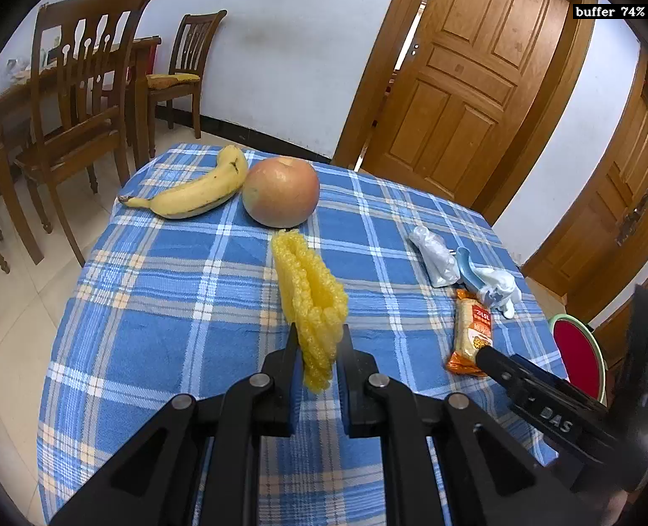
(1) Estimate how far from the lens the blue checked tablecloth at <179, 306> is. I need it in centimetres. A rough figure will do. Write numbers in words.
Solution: Sixteen centimetres
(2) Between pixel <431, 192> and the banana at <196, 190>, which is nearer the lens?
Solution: The banana at <196, 190>
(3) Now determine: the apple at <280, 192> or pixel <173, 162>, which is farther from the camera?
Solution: Pixel <173, 162>
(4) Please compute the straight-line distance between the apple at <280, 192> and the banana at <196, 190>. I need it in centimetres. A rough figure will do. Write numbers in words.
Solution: Eight centimetres
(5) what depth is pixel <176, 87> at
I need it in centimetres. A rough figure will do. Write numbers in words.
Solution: One hundred three centimetres
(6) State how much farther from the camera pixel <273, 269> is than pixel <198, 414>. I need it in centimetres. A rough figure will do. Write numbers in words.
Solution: Fourteen centimetres
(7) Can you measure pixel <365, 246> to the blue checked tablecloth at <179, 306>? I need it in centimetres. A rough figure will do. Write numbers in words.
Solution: Eighteen centimetres
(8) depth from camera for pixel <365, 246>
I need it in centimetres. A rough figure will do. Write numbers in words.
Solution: Twenty-six centimetres
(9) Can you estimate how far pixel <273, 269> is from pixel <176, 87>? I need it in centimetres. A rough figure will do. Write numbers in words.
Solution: One hundred fifty-two centimetres
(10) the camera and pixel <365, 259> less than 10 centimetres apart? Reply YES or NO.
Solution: NO
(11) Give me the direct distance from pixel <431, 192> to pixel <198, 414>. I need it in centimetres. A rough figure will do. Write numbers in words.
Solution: One hundred seventy centimetres
